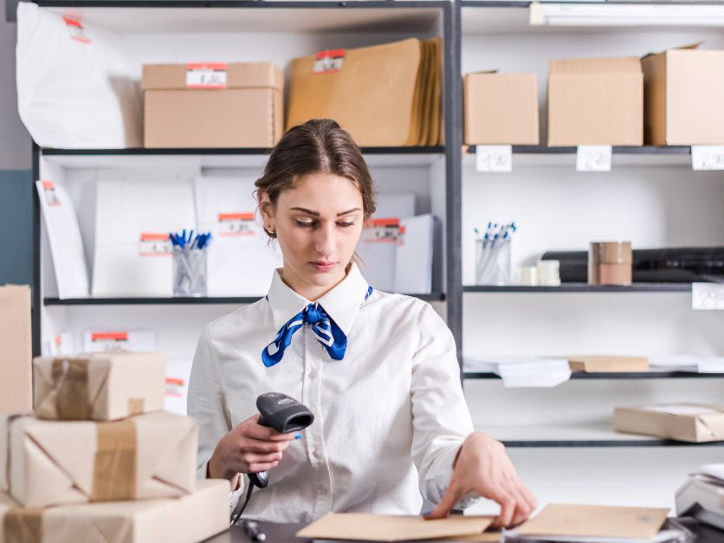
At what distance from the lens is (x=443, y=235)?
2495 mm

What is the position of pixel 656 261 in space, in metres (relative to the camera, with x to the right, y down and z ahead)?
(0.88, -0.03, 2.57)

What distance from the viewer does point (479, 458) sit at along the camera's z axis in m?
1.20

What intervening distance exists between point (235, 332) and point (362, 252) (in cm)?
108

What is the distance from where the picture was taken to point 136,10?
98.1 inches

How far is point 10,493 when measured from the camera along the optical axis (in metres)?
1.02

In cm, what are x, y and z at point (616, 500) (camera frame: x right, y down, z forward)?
(83, 74, 282)

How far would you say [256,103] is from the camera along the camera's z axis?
2489 mm

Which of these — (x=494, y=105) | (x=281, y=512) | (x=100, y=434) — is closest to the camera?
(x=100, y=434)

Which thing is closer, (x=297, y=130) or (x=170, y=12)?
(x=297, y=130)

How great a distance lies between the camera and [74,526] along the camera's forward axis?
3.19 feet

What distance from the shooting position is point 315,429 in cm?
154

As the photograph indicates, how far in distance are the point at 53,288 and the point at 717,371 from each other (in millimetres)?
1996

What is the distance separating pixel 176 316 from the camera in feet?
9.15

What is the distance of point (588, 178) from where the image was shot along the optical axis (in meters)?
2.83

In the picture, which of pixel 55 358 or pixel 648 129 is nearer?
pixel 55 358

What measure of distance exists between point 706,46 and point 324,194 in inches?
73.6

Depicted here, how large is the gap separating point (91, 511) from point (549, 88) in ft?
6.37

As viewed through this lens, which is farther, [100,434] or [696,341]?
[696,341]

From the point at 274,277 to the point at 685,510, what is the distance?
83 centimetres

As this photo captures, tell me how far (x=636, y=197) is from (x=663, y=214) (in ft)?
0.35

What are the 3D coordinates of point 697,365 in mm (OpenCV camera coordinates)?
(984, 274, 2541)

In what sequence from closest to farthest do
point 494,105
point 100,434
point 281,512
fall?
point 100,434 < point 281,512 < point 494,105
